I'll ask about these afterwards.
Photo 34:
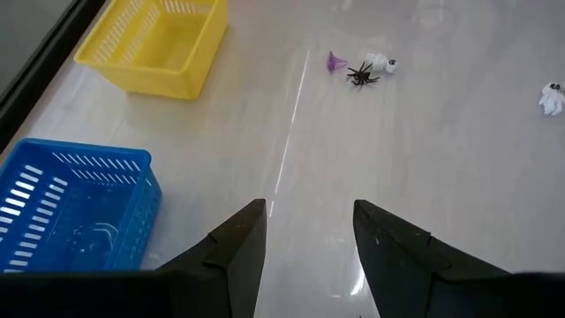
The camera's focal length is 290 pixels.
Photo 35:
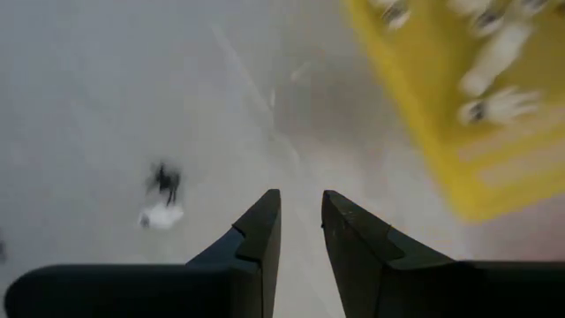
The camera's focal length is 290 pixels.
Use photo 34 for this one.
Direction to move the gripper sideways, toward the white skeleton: right.
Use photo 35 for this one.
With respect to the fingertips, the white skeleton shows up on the right side of the frame.
